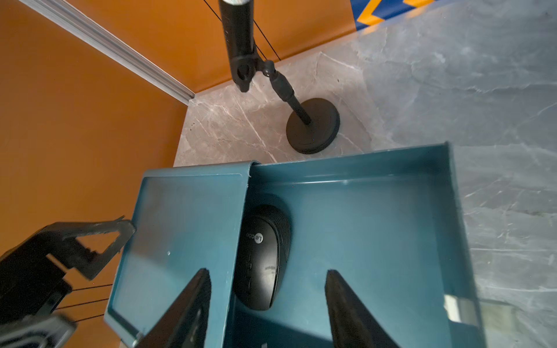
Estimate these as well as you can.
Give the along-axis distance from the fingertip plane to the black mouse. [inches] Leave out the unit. 3.2
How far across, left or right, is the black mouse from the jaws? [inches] 0.4 to the left
